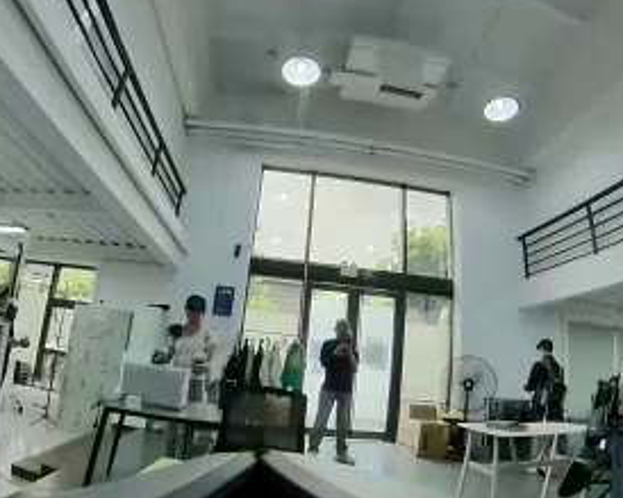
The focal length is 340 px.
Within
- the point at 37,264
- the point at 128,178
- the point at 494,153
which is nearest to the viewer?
the point at 128,178

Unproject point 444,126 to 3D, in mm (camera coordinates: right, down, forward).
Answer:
(2413, -2223, 6039)

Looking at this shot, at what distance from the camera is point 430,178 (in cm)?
609.6

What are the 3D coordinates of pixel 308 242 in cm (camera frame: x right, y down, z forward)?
(-5.1, -11.4, 555.2)

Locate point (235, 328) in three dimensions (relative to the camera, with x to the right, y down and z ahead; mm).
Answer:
(-1082, 1135, 4737)

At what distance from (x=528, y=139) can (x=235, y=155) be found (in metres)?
5.311

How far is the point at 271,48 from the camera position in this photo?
16.212ft

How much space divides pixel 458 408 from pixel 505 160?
4.426 m

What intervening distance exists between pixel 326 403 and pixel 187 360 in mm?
1873

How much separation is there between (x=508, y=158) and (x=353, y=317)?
415.6cm

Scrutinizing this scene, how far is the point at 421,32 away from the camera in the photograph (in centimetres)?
460.2

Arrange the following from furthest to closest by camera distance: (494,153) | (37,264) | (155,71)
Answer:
(494,153), (37,264), (155,71)

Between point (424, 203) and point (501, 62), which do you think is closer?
point (501, 62)

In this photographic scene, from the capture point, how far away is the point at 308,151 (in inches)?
231.31

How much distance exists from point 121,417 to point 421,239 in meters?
5.164

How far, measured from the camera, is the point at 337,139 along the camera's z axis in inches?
214.49

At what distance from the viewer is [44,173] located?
2.717 metres

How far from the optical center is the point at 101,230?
4161 millimetres

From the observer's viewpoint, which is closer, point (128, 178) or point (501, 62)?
point (128, 178)

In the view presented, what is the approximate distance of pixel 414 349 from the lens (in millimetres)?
5274

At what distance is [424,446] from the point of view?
13.287 ft

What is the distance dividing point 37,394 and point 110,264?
234.2cm
